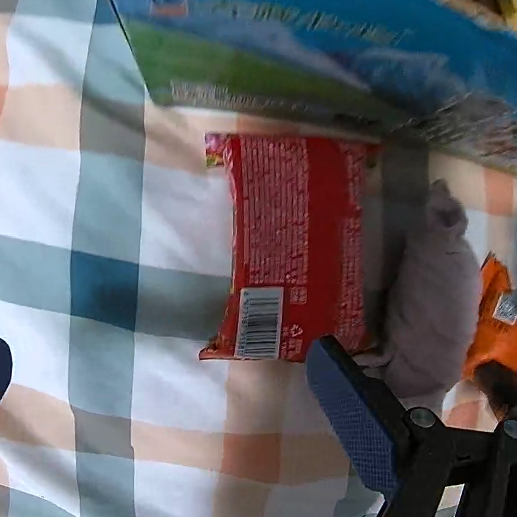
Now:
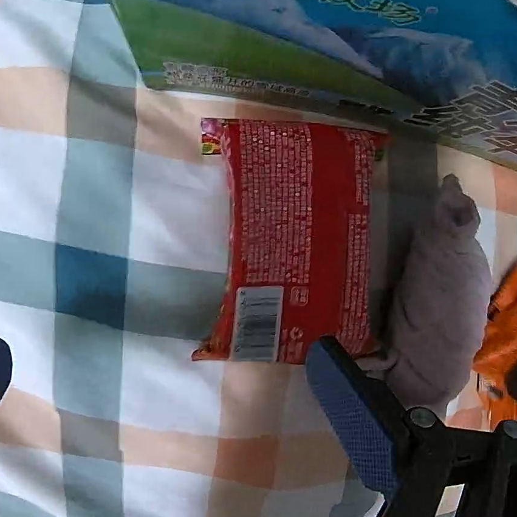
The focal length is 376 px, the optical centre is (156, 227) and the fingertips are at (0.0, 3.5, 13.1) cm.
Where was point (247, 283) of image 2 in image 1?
[250, 285]
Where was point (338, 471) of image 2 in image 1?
[340, 469]
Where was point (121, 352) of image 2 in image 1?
[133, 352]
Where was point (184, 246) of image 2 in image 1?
[191, 251]
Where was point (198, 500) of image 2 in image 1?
[205, 496]
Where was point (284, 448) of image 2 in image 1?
[286, 445]
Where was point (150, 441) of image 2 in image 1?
[160, 438]
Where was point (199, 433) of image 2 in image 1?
[206, 430]
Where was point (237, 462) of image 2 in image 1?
[242, 458]
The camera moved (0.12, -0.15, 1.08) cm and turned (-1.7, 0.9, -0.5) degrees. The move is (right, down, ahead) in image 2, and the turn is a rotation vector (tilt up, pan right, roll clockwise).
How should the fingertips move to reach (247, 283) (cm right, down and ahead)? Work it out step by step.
In image 1: (250, 285)
Lens distortion: small
Corrected for the turn = (250, 285) rotated by (1.7, -0.9, 0.5) degrees = (243, 274)
Parallax in y = 274 - 283 = -9 px, too small to triangulate
Depth ~ 13.1 cm
Right of the camera = (x - centre x) * depth / focal length = (247 - 156) * 13.1 / 376 = 3.2 cm
Down from the camera = (y - centre y) * depth / focal length = (283 - 227) * 13.1 / 376 = 2.0 cm
Offset = (right, down, depth) - fingertips = (3.2, 2.0, 13.1) - (0.0, 3.5, 13.1) = (3.2, -1.5, 0.0) cm
Between the fingers? maybe
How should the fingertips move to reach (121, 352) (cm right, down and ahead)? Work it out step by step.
In image 1: (133, 352)
Lens distortion: small
Corrected for the turn = (133, 352) rotated by (1.7, -0.9, 0.5) degrees = (126, 340)
Parallax in y = 340 - 352 = -12 px
Pixels from centre = 340 - 227 = 113 px
Depth = (focal length * move down - pixels from centre * move ahead) / parallax = (376 * (-0.15) - 113 * 1.08) / (-12) = (-56.4 - 122.04) / (-12) = -178.44 / (-12) = 14.9 cm
Right of the camera ~ -1.4 cm
Down from the camera ~ 5.1 cm
Offset = (right, down, depth) - fingertips = (-1.4, 5.1, 14.9) - (0.0, 3.5, 13.1) = (-1.4, 1.6, 1.8) cm
Between the fingers? no
